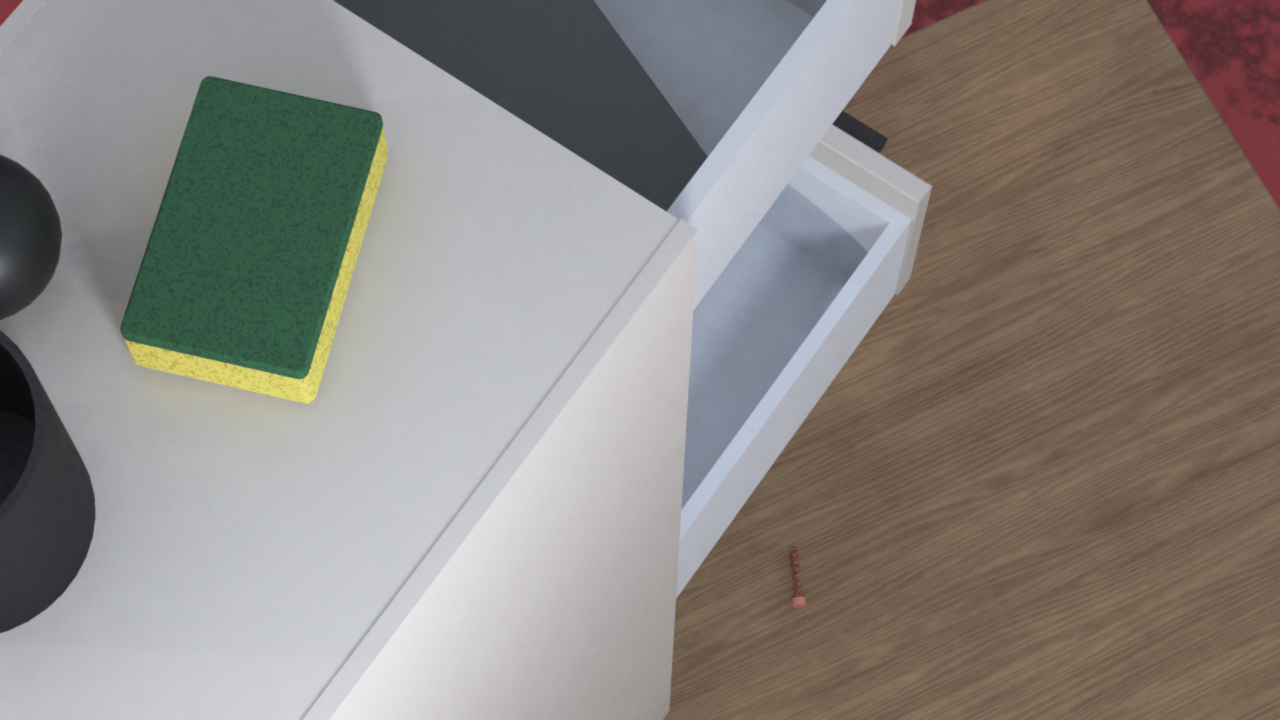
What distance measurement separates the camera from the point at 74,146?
37.71 inches

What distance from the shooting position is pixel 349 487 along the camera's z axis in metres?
0.913

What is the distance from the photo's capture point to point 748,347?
1.486m

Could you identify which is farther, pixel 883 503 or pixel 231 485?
pixel 883 503

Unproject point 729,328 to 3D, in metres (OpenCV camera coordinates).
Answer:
(0.048, -0.017, 1.490)

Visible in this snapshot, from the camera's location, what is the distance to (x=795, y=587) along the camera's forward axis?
1577 mm

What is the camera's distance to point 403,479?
36.00 inches

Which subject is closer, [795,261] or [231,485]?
[231,485]

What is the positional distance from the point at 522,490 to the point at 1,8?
178.2cm

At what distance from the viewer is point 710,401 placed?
1474 mm

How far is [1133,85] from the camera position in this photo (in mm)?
1699

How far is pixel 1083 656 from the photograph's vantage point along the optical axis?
156.8cm

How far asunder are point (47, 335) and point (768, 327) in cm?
61.8

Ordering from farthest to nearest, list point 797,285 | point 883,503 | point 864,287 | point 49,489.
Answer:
1. point 883,503
2. point 797,285
3. point 864,287
4. point 49,489

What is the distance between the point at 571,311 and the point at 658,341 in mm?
64

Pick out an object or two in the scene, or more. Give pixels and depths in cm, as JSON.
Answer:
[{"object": "bolt", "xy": [796, 580], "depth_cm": 157.8}]

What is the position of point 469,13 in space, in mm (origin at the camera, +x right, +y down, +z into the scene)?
(-65, -133, 1075)

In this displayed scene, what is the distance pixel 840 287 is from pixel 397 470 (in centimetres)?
61.7
